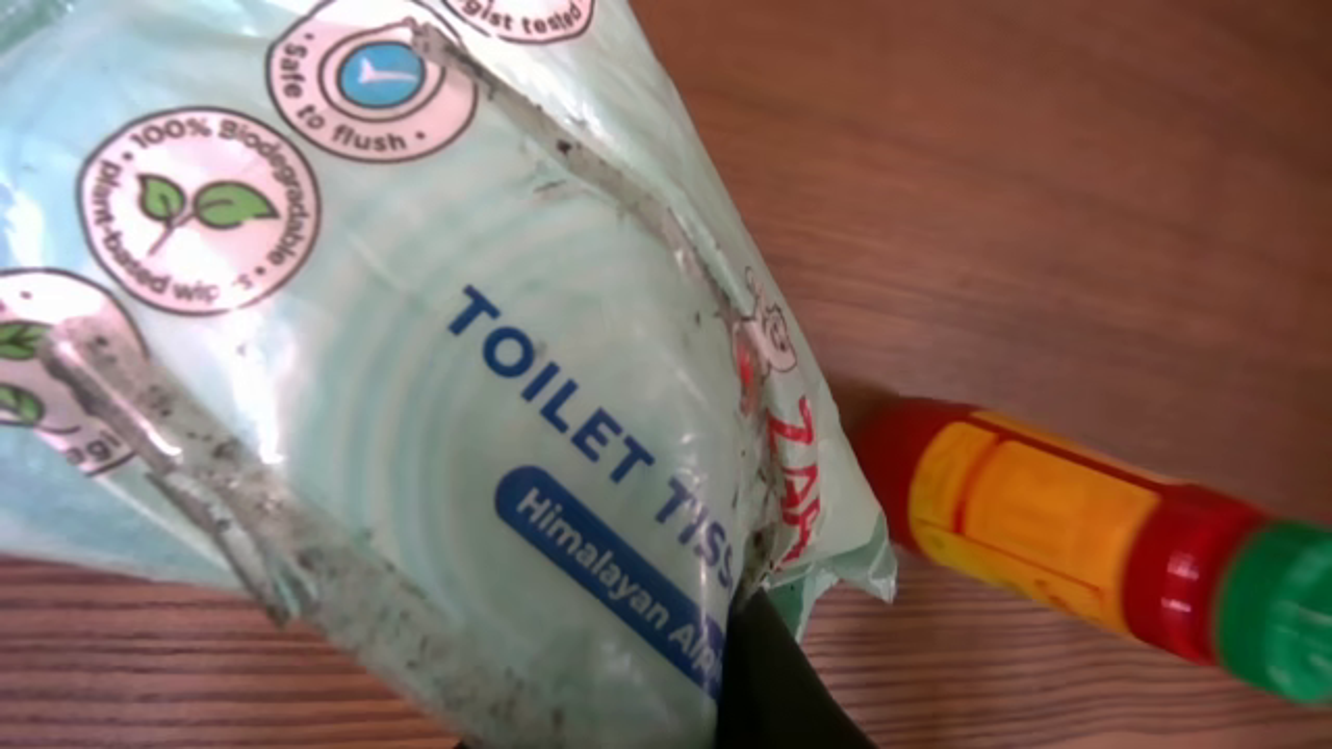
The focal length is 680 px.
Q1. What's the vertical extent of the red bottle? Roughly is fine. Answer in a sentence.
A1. The red bottle stands 14 cm high.

